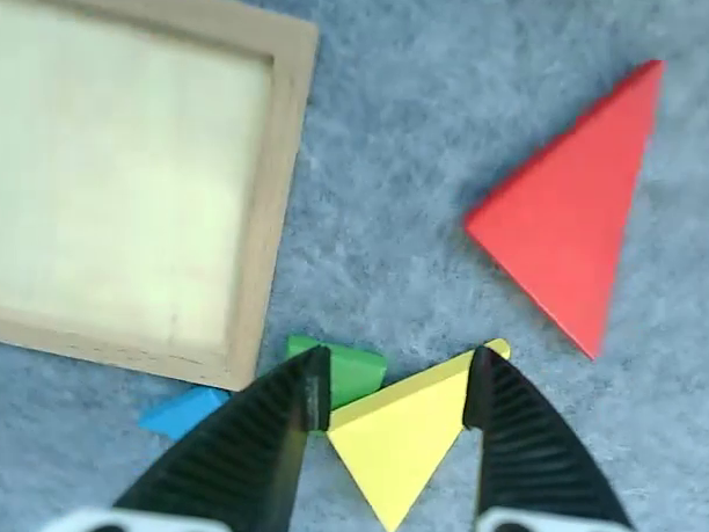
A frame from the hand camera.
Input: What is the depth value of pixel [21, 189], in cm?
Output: Roughly 16.4 centimetres.
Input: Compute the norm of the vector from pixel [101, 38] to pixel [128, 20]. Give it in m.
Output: Approximately 0.011 metres.
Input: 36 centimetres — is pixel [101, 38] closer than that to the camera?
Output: Yes
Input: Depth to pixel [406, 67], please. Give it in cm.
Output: That's 14.7 centimetres.
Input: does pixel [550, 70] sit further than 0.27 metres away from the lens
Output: No
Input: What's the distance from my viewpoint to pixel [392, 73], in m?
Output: Depth: 0.148 metres.
